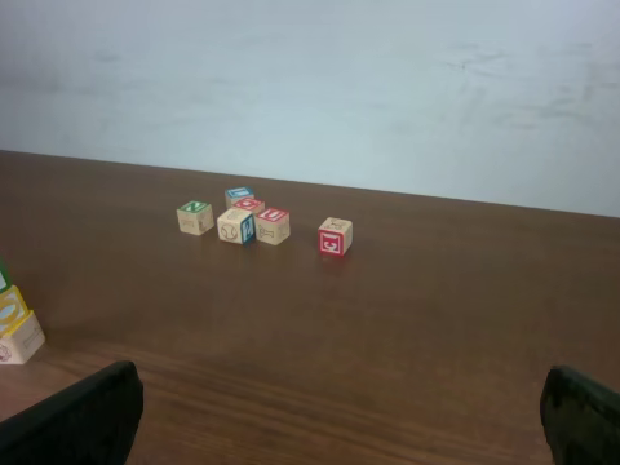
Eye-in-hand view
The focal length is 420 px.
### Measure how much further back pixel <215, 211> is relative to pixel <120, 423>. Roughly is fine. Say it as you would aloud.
Forty-nine centimetres.

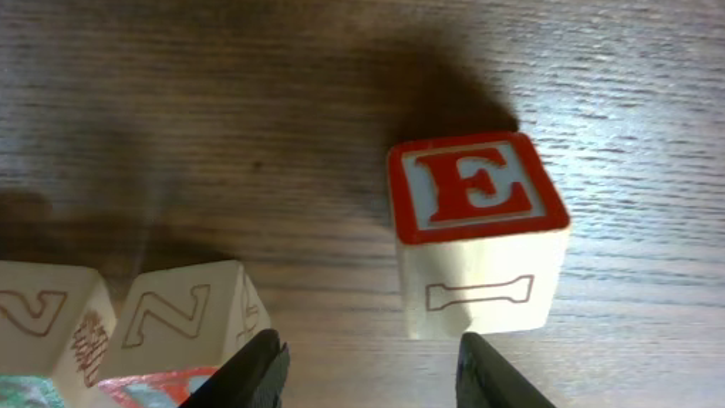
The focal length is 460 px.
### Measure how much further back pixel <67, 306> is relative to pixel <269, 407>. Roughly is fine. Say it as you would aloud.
Three centimetres.

